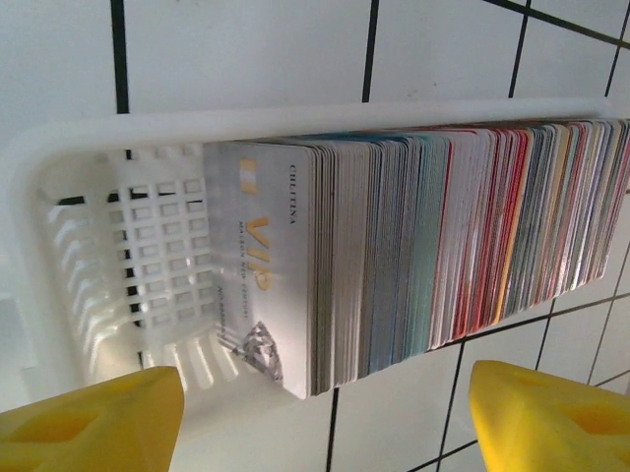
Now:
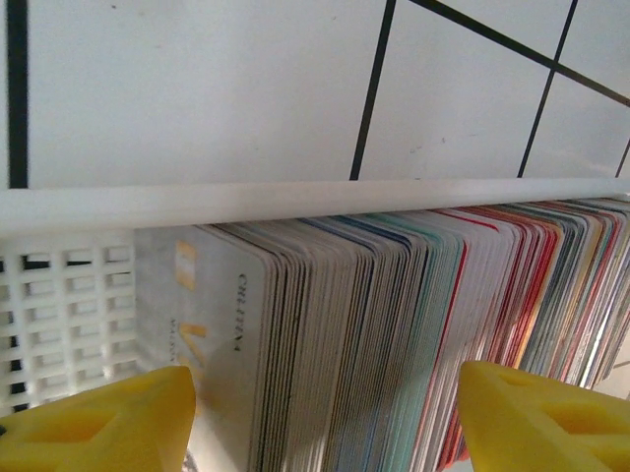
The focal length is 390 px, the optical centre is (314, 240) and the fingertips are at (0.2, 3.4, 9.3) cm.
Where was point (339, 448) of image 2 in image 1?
[372, 299]
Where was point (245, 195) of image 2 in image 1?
[287, 115]
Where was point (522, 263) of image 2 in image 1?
[500, 160]
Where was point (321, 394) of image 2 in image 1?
[354, 252]
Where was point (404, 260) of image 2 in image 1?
[403, 152]
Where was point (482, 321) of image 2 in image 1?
[474, 207]
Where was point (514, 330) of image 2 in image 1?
[503, 219]
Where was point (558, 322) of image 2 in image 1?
[543, 214]
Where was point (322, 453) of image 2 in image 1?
[360, 301]
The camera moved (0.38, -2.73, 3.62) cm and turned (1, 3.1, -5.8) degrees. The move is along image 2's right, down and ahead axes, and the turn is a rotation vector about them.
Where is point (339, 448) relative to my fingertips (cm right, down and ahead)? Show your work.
In image 1: (372, 299)
Lens distortion: small
Without the rotation = (372, 299) rotated by (-1, -3.1, 5.8) degrees = (344, 310)
Parallax in y = 310 - 448 = -138 px
Pixels from centre = 310 - 240 = 70 px
Depth = (focal length · move down - pixels from centre · move ahead) / parallax = (390 · (-2.73) - 70 · 3.62) / (-138) = (-1064.7 - 253.4) / (-138) = -1318.1 / (-138) = 9.6 cm
Right of the camera = (x - centre x) · depth / focal length = (339 - 314) · 9.6 / 390 = 0.6 cm
Down from the camera = (y - centre y) · depth / focal length = (448 - 240) · 9.6 / 390 = 5.1 cm
From the fingertips = (right, down, depth) - fingertips = (0.6, 5.1, 9.6) - (0.2, 3.4, 9.3) = (0.4, 1.7, 0.3) cm
Between the fingers? maybe
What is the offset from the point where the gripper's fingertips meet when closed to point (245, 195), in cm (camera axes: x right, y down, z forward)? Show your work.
In image 1: (287, 115)
Lens distortion: small
Without the rotation = (287, 115) rotated by (-1, -3.1, 5.8) degrees = (278, 119)
Parallax in y = 119 - 195 = -76 px
Pixels from centre = 119 - 240 = -121 px
Depth = (focal length · move down - pixels from centre · move ahead) / parallax = (390 · (-2.73) - (-121) · 3.62) / (-76) = (-1064.7 - (-438.02)) / (-76) = -626.68 / (-76) = 8.2 cm
Right of the camera = (x - centre x) · depth / focal length = (245 - 314) · 8.2 / 390 = -1.5 cm
Down from the camera = (y - centre y) · depth / focal length = (195 - 240) · 8.2 / 390 = -0.9 cm
From the fingertips = (right, down, depth) - fingertips = (-1.5, -0.9, 8.2) - (0.2, 3.4, 9.3) = (-1.7, -4.3, -1.1) cm
Between the fingers? no
